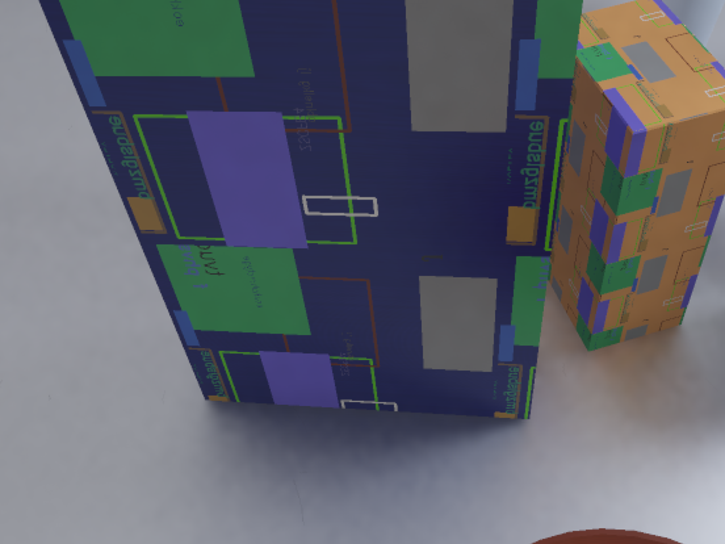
direct distance the box at pixel 641,171–the surface at 195,362	26 cm.
lens-to-box at pixel 641,171 distance	42 cm.
Euclidean distance the surface at 483,313 to the surface at 254,414	17 cm.
measured depth of the surface at 483,313	43 cm.
distant one of the surface at 687,273, the surface at 124,149	The surface at 687,273.
range to the surface at 293,538	47 cm.
the surface at 195,362 z distance from camera	50 cm.
